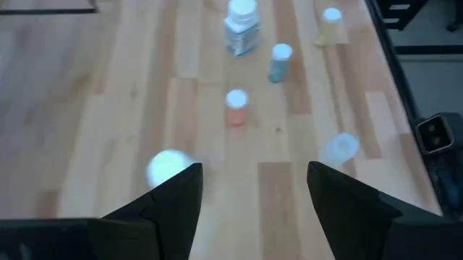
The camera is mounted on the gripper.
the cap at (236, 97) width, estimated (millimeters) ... 26
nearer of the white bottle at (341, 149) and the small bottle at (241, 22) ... white bottle
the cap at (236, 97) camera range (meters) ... 0.30
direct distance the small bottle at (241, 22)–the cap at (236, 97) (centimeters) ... 12
